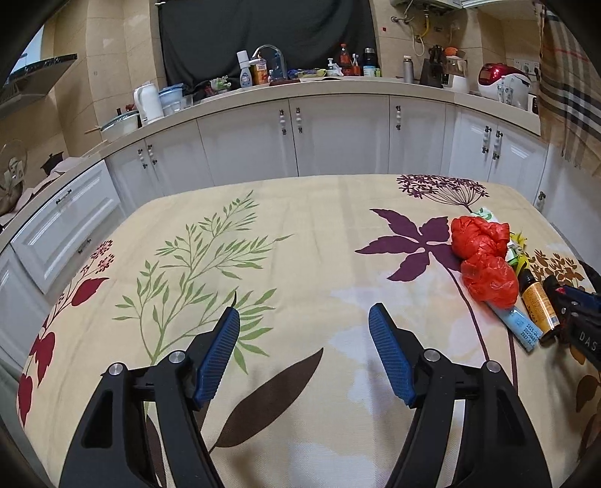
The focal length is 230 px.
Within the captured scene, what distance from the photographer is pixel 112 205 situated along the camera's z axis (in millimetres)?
1041

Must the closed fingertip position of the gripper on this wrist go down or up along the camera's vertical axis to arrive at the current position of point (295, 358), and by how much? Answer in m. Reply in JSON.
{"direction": "down", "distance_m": 0.038}

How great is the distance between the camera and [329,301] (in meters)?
0.179

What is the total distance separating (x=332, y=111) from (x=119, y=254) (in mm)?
949

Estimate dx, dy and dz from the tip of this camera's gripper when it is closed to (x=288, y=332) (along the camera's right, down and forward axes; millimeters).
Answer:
(-11, 24, 31)

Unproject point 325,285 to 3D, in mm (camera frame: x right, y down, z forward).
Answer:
(18, 28, 193)

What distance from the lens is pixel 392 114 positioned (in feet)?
2.792

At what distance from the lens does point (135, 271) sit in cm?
23.4

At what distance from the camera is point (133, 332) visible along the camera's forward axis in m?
0.165

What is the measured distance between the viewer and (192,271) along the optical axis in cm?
22.1

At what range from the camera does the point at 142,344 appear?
0.155 meters

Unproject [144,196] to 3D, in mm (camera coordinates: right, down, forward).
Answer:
(-966, -339, 1121)

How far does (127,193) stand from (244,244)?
4.562ft

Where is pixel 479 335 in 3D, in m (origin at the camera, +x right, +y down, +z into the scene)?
(0.137, 0.065, 0.131)

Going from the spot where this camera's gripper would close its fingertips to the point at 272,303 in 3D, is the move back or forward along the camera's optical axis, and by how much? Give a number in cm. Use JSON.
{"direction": "forward", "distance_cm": 5.3}

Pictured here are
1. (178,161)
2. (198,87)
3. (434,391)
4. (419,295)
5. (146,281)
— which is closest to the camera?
(434,391)

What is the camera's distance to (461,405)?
0.320 feet

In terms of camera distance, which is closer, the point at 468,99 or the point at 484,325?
the point at 484,325

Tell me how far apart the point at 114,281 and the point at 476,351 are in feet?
1.273

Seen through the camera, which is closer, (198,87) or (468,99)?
(468,99)

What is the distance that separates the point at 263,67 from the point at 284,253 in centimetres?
153.8

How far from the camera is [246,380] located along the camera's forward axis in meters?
0.134

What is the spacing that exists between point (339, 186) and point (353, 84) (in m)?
0.754

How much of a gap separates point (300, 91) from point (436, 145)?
0.705 meters

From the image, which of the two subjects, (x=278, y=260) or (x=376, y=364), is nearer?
(x=376, y=364)

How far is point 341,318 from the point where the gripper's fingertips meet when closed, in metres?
0.048

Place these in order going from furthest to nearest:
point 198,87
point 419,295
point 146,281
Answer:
point 198,87
point 146,281
point 419,295
